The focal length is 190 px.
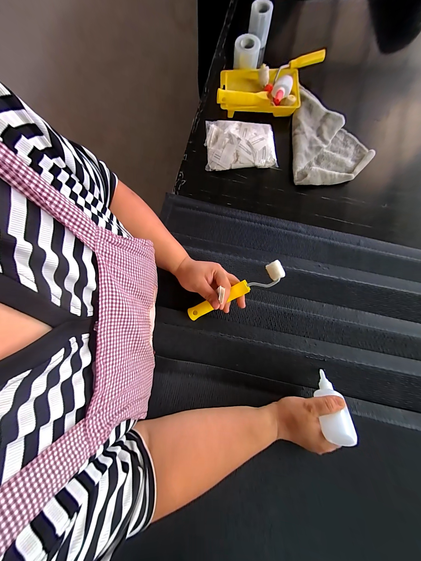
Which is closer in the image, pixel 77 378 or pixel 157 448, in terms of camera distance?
pixel 77 378

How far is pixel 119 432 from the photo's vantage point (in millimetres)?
230

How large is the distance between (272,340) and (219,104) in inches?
22.90

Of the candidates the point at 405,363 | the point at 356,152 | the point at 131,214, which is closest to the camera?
the point at 131,214

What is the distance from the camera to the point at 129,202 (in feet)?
1.156

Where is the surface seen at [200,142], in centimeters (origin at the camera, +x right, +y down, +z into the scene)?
(-2.6, -36.6, 50.3)

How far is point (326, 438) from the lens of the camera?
0.958 ft

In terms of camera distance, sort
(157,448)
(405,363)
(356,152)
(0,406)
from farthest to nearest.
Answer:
1. (356,152)
2. (405,363)
3. (157,448)
4. (0,406)

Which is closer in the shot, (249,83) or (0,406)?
(0,406)

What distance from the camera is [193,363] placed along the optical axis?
1.231ft

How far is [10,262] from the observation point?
147 millimetres

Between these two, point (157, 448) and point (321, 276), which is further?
point (321, 276)

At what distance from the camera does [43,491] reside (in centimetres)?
14.4

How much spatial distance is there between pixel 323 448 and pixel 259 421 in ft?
0.328

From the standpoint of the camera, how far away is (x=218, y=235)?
45.7 centimetres

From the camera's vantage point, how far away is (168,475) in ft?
0.847

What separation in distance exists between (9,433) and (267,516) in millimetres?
474

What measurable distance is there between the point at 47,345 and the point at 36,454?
0.267 ft

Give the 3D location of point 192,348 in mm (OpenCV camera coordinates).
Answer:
(-36, 139, 387)

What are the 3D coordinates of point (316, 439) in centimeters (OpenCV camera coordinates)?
(16.4, 24.6, 29.3)

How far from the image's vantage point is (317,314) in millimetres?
415

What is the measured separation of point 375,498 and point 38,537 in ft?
1.591

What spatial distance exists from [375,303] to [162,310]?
18.40 inches
